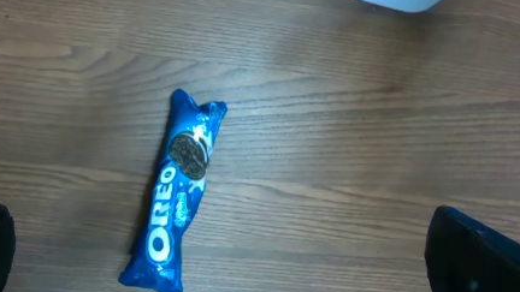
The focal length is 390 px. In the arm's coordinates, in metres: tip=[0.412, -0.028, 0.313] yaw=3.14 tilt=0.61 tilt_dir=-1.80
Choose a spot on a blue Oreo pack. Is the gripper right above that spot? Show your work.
Blue Oreo pack: at (153, 270)
Going straight down, the gripper lands at: (166, 163)
Error right in the image ~ -0.010 m
Error up in the image ~ -0.097 m
Image right, in the arm's axes = (cos(yaw), sin(yaw)) = (cos(3.14), sin(3.14)) = (-1.000, 0.002)
Image up, in the arm's axes = (-sin(yaw), cos(yaw)) = (-0.002, -1.000)
Move = error right * image right + error up * image up = -0.010 * (-1.000, 0.002) + (-0.097) * (-0.002, -1.000) = (0.010, 0.097) m
Goal = tip + move = (0.412, -0.028) + (0.010, 0.097) = (0.422, 0.069) m
Length of the move = sqrt(0.010**2 + 0.097**2) = 0.098 m
Lined up (within 0.02 m)? 0.098 >= 0.02, so no
